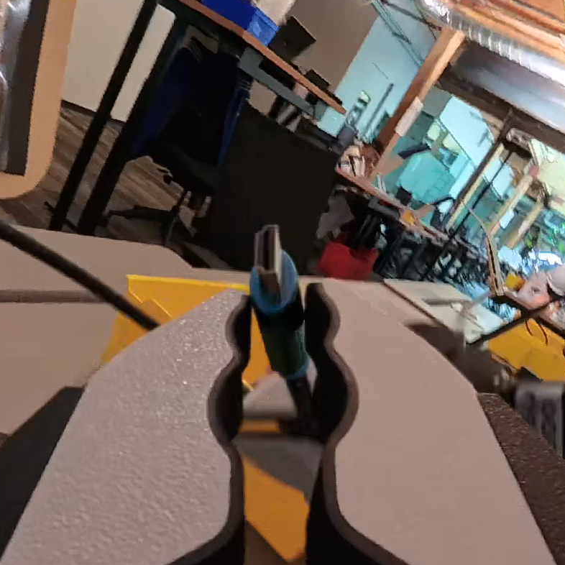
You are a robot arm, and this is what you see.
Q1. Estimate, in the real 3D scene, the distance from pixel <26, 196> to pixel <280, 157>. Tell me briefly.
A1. Roughly 184 centimeters.

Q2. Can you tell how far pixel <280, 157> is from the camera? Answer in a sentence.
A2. Its depth is about 176 centimeters.

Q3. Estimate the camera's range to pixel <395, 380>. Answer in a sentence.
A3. Pixel <395, 380> sits about 10 centimeters away.

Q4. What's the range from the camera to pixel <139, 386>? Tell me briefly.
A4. Looks like 9 centimeters.

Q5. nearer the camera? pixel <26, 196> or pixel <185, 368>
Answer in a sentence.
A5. Pixel <185, 368> is nearer.

